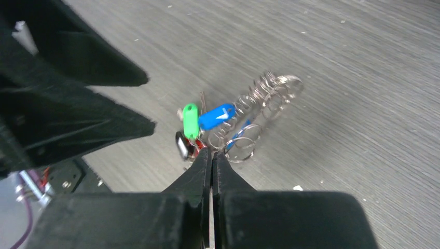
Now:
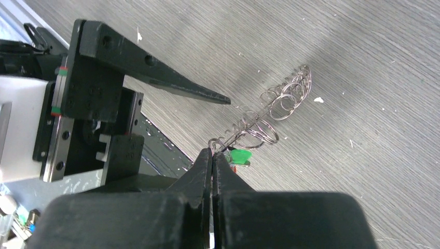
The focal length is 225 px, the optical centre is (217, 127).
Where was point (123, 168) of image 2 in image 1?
moved
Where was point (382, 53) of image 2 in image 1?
[353, 143]
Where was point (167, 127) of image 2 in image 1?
hidden
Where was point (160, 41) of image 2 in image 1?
hidden
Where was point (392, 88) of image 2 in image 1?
[369, 178]
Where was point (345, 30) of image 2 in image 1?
[316, 121]
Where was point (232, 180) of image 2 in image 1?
on the gripper
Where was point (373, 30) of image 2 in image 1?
[341, 121]
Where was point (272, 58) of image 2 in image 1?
[247, 145]
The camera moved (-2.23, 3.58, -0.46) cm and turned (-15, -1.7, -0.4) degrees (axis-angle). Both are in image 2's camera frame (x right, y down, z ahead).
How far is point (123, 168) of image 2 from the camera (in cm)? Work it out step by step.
In image 1: it moved, so can't triangulate
Depth ≈ 19.7 cm
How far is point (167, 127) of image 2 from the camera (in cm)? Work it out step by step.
In image 1: hidden, so can't triangulate
Depth ≈ 36.7 cm
